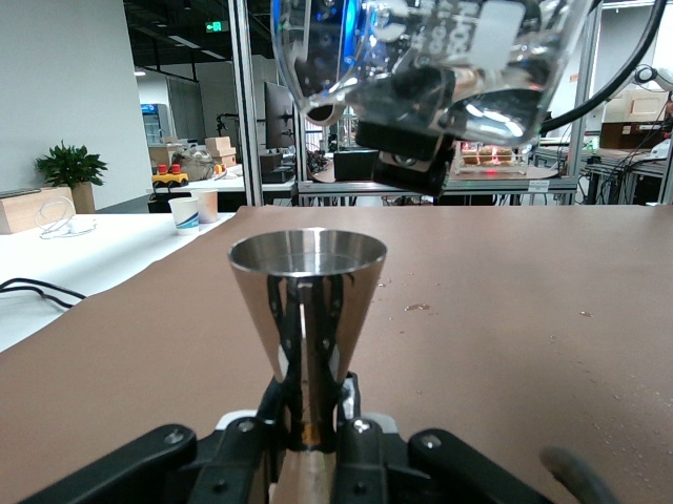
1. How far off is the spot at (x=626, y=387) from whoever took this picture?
Approx. 36.1cm.
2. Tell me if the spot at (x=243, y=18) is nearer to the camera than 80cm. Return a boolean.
False
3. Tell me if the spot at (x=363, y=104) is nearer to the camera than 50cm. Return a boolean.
True
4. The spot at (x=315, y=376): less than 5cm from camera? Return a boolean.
False
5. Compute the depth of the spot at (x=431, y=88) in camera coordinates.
Approx. 17.9cm.
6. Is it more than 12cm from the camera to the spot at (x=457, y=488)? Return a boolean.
False
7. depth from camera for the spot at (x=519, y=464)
Approx. 28.4cm.
